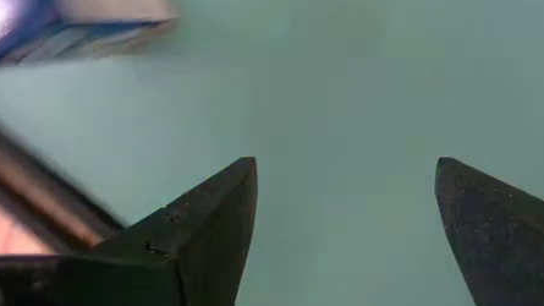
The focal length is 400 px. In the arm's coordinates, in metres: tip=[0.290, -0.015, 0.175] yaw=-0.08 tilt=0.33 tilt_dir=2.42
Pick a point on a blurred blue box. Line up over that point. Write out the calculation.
Blurred blue box: at (53, 9)
Spot straight below the gripper: (394, 95)
Gap right in the image ≈ -0.190 m
Gap up in the image ≈ 0.057 m
Image right, in the arm's axes = (cos(yaw), sin(yaw)) = (cos(-0.08), sin(-0.08)) = (0.997, -0.080)
Image up, in the arm's axes = (-sin(yaw), cos(yaw)) = (0.080, 0.997)
Move = gap right · image right + gap up · image up = -0.190 · (0.997, -0.080) + 0.057 · (0.080, 0.997) = (-0.185, 0.072) m
New position = tip + move = (0.290, -0.015) + (-0.185, 0.072) = (0.105, 0.057) m
Distance to move = √((-0.185)² + 0.072²) = 0.199 m
Lined up before the move (within 0.02 m)? 0.199 ≥ 0.02, so no
